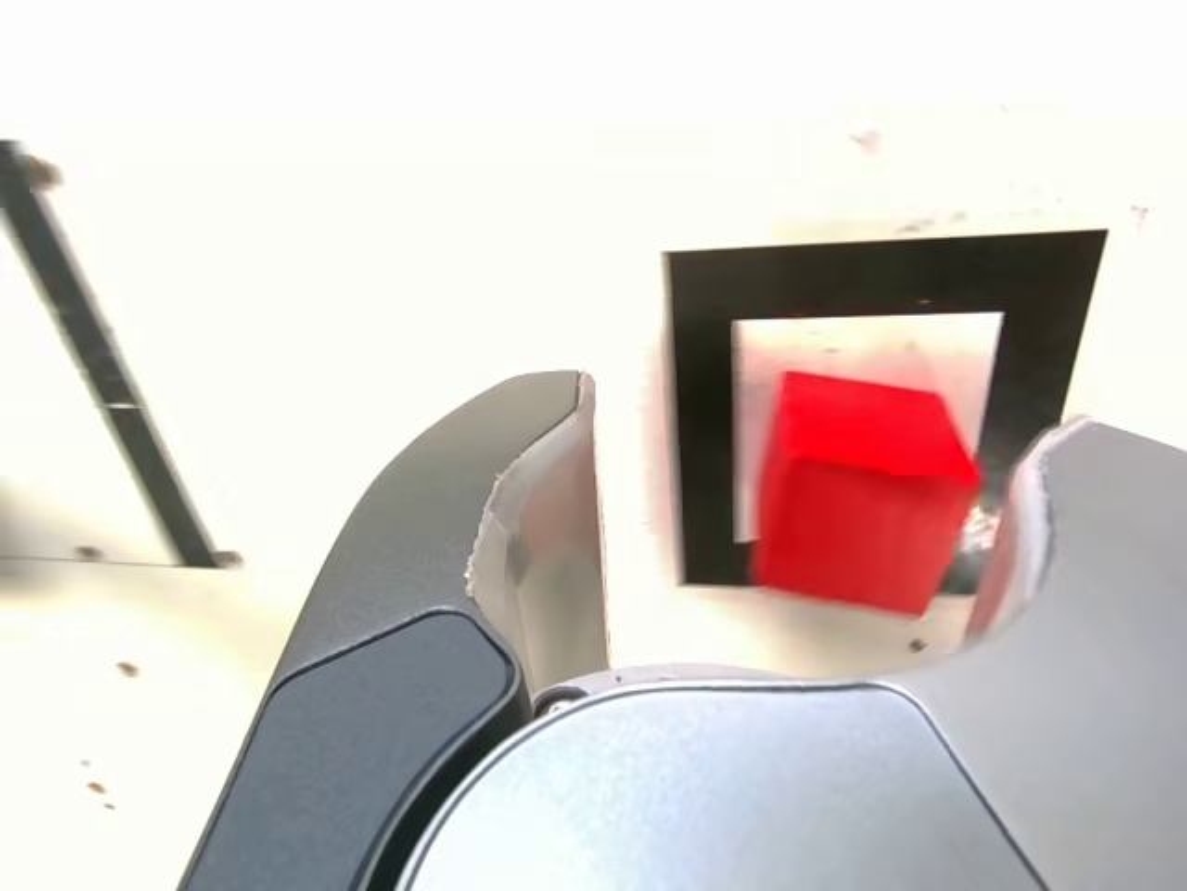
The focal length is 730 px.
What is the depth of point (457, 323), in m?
0.198
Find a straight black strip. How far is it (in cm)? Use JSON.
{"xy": [102, 381], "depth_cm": 23.3}
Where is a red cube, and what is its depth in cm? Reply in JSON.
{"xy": [859, 485], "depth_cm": 15.7}
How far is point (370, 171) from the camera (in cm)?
18.1
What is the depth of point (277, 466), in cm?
23.8
